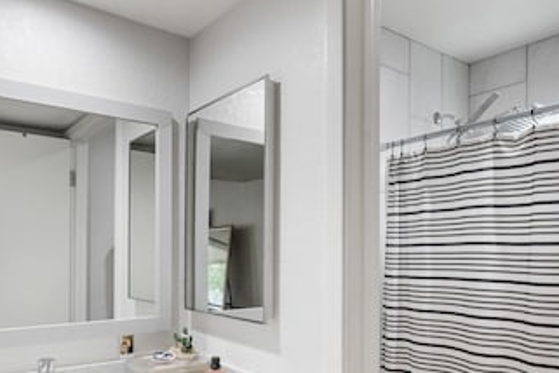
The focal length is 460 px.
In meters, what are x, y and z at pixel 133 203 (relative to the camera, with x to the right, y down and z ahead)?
(-0.52, 0.06, 1.56)

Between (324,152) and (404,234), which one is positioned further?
(404,234)

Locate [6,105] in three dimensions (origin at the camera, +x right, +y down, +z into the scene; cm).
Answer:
(-83, -25, 131)

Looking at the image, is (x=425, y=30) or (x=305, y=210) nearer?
(x=305, y=210)

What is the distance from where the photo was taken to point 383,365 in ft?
7.42

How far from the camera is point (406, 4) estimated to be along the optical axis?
215cm

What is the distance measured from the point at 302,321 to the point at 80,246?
0.75m

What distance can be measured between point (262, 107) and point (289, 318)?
2.04 feet

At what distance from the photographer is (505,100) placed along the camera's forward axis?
2.66m

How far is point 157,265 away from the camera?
5.16 ft

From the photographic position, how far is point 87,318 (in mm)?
1371

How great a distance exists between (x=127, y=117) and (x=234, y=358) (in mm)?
890

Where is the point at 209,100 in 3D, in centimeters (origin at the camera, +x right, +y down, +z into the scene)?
(-26, -30, 168)

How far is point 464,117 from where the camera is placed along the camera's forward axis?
109 inches

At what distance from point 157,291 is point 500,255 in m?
1.37

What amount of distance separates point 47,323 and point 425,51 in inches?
84.7

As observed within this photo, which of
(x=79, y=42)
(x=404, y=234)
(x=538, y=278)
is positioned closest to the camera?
(x=79, y=42)

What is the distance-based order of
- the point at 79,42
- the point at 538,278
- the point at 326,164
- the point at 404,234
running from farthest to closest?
the point at 404,234 > the point at 538,278 > the point at 79,42 > the point at 326,164

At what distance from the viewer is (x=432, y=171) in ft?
7.38

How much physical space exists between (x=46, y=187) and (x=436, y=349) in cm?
176

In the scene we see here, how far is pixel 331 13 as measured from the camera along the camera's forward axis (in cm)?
129

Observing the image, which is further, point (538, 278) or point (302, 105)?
point (538, 278)

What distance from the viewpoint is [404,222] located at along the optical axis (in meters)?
2.32
